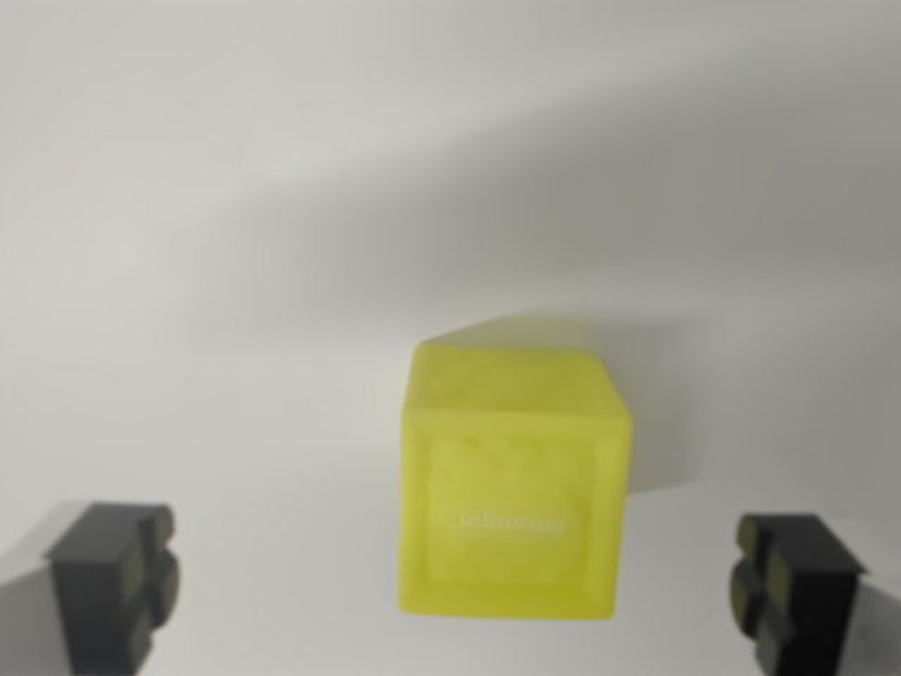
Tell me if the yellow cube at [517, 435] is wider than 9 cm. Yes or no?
No
